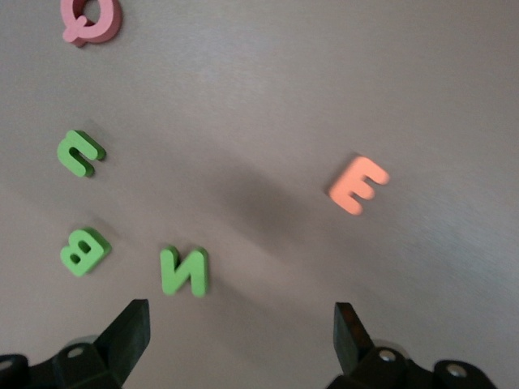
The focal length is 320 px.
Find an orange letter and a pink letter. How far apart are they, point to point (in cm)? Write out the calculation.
Orange letter: at (350, 182), depth ≈ 18.6 cm
Pink letter: at (82, 30), depth ≈ 18.6 cm
Gap across the image ≈ 18.4 cm
Depth gap = 18.6 - 18.6 = 0.0 cm
Distance = √(gap across the image² + depth gap²) = √(18.4² + 0.0²) = 18.4 cm
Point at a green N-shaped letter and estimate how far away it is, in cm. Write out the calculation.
Pixel: (193, 267)
Opposite edges: (161, 271), (208, 271)
Span in the image = 208 - 161 = 47 px
Physical span ≈ 3.2 cm
Distance = focal length · physical span / span in the image = 320 · 3.2 / 47 = 21.8 cm
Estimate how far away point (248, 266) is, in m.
0.211
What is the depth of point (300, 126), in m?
0.190
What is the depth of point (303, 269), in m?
0.207
